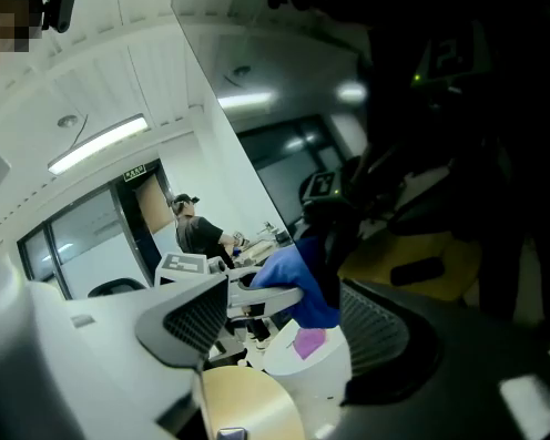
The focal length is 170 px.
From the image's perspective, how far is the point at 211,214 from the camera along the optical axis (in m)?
2.339

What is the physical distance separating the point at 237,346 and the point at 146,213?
2.954m

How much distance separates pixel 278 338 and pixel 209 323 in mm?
1083

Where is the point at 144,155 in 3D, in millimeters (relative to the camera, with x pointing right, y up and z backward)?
(-2000, 924, -2080)

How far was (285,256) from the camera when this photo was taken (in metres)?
0.244

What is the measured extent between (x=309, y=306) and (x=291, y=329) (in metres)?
0.925

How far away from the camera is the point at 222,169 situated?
225.3 centimetres

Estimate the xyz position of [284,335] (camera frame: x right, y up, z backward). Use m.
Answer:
(0.050, -0.703, -0.927)

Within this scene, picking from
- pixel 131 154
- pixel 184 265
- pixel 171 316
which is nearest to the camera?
pixel 171 316

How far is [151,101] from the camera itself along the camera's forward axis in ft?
4.865

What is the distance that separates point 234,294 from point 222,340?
65mm

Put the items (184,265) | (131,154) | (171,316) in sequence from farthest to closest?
(131,154)
(184,265)
(171,316)

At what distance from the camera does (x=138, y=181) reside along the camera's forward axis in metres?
2.251

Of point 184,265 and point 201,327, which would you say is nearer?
point 201,327

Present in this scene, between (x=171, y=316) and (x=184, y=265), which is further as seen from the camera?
(x=184, y=265)

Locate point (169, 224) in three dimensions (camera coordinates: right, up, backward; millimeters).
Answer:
(-1702, -100, -2473)

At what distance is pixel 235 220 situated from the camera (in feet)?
8.001

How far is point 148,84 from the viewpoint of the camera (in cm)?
123.6

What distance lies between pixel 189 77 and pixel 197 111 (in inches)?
24.04

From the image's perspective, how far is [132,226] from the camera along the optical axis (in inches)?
88.12

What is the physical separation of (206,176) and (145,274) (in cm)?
181.9

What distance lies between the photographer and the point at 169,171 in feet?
7.024

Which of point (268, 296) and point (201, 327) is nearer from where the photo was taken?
point (201, 327)
